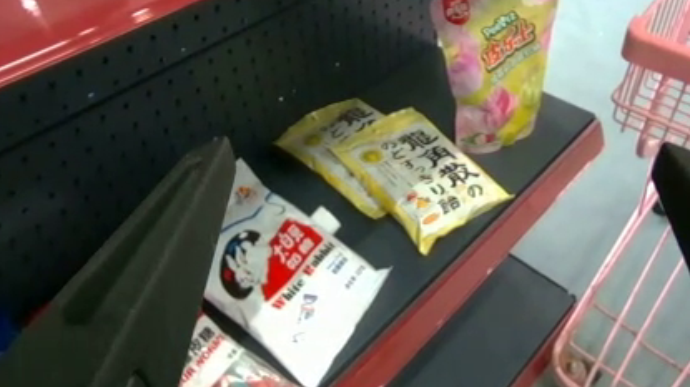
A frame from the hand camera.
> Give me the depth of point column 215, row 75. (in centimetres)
Looks like 59.7 cm.
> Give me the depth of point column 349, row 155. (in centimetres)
Looks like 63.5 cm.
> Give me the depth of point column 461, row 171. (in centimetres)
Looks like 60.6 cm.
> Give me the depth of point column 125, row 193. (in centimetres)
Looks like 58.8 cm.
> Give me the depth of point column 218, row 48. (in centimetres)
Looks like 58.5 cm.
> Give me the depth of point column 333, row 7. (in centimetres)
Looks like 65.8 cm.
